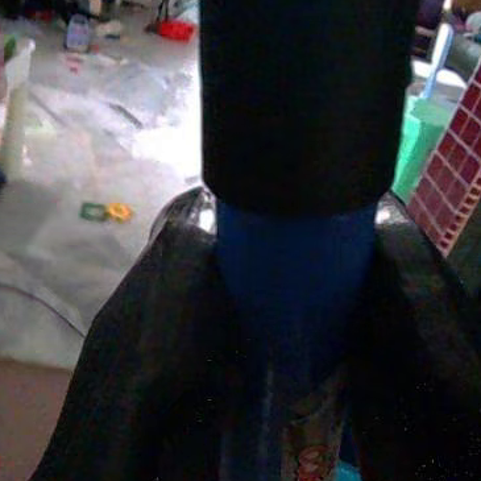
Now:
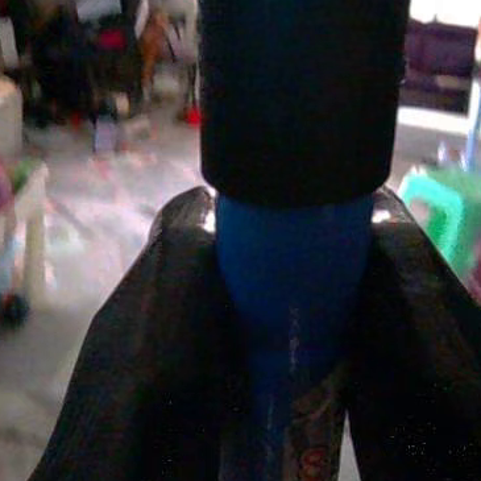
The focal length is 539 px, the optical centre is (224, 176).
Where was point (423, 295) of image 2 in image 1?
on the gripper
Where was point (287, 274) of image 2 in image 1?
on the gripper
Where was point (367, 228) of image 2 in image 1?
on the gripper
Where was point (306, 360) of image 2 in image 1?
on the gripper
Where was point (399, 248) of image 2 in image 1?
on the gripper
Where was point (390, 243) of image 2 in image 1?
on the gripper
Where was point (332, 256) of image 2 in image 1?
on the gripper
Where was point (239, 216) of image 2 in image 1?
on the gripper
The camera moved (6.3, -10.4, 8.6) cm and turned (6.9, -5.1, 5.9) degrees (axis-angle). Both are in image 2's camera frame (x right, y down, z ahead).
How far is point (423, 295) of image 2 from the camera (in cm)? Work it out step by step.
Same point in image 1: it moves with the camera, so can't triangulate
Estimated depth ≈ 6.7 cm
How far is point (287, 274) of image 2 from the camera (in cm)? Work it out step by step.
Same point in image 1: it moves with the camera, so can't triangulate
Estimated depth ≈ 6.4 cm
